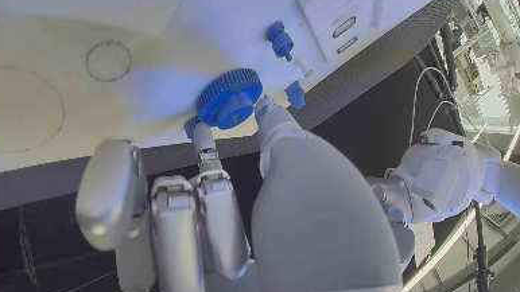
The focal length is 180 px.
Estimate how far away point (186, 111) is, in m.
0.146
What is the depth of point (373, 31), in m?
0.170
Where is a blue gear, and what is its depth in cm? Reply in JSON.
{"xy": [229, 97], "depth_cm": 13.8}
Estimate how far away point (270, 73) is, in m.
0.163
